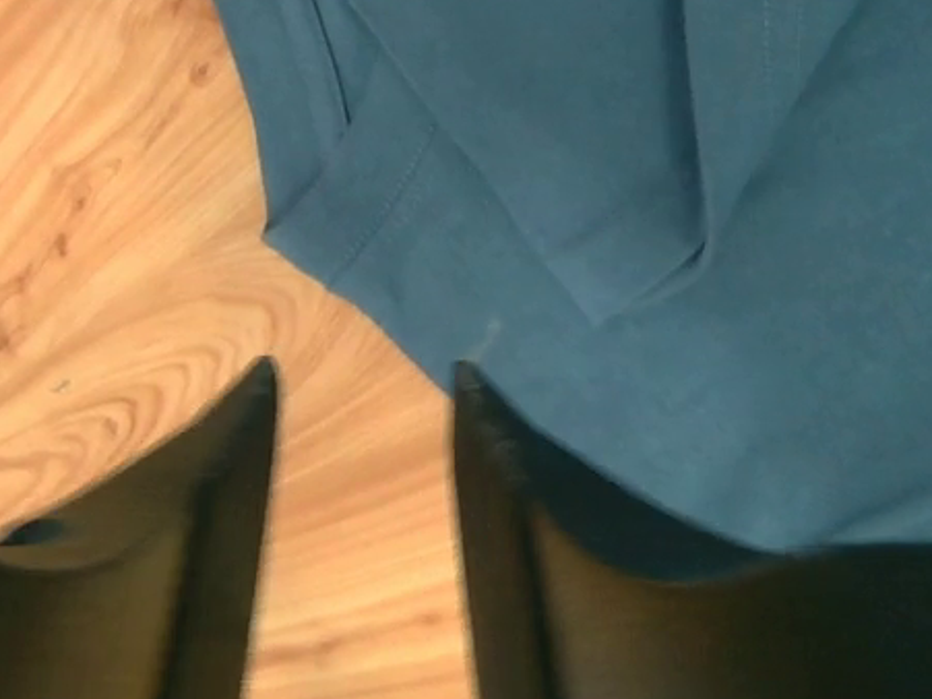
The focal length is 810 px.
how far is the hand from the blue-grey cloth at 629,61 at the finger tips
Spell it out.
four inches
